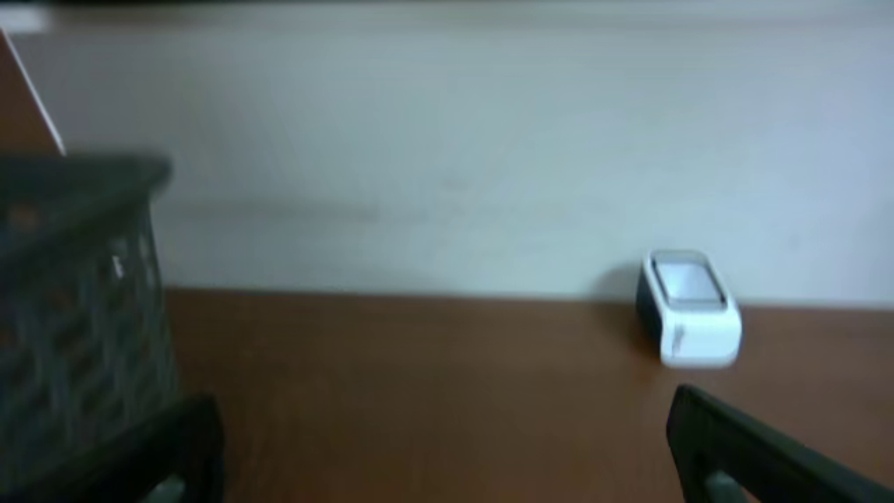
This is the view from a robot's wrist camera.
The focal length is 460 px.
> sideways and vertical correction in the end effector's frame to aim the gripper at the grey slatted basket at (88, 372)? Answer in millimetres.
Left by 214mm, down by 110mm
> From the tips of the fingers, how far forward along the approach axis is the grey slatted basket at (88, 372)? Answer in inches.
5.4in
